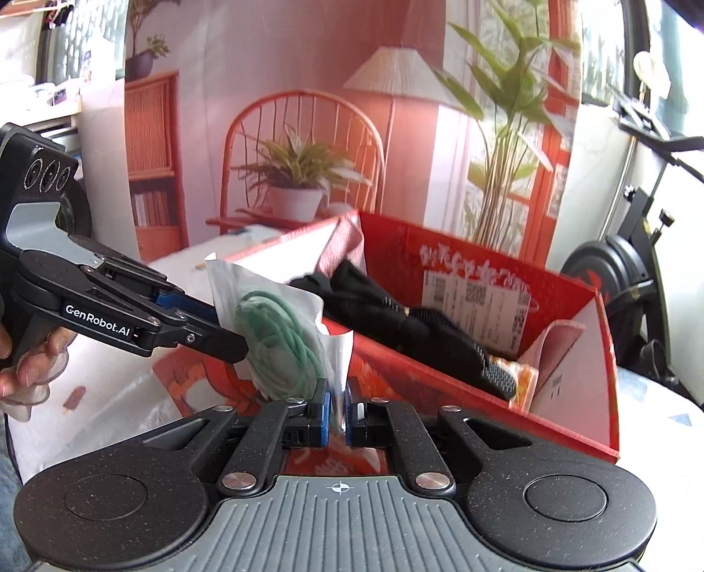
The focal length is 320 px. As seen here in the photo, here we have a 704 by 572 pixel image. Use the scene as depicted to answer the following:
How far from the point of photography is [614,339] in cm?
71.6

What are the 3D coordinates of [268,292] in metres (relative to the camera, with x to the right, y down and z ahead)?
(-0.033, -0.007, 0.157)

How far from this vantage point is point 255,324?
6.49 inches

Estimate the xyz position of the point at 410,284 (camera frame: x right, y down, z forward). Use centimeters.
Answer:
(9.2, -2.9, 40.0)

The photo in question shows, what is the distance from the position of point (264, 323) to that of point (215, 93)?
788 mm

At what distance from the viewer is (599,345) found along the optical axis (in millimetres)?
202

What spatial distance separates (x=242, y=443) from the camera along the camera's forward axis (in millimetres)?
71

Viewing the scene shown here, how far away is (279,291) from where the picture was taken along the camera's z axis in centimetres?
15.4

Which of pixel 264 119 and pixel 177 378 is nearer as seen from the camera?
pixel 177 378

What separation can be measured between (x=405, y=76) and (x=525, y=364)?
682 millimetres

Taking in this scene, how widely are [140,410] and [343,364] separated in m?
0.249

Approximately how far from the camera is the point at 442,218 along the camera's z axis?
2.585ft

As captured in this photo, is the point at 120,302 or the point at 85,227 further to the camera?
the point at 85,227

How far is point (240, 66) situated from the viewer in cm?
62.0

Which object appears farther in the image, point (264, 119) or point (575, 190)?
point (575, 190)

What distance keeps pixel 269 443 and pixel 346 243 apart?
327 millimetres

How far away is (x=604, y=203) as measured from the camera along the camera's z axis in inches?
37.28

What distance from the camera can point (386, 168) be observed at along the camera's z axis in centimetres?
74.4

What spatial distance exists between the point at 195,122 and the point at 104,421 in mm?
759

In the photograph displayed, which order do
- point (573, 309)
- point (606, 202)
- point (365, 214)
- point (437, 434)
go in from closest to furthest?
1. point (437, 434)
2. point (573, 309)
3. point (365, 214)
4. point (606, 202)

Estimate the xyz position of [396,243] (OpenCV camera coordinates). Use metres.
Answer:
(0.074, -0.078, 0.391)

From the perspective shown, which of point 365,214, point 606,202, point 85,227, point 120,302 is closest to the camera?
point 120,302

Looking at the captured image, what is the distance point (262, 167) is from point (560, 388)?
786 millimetres
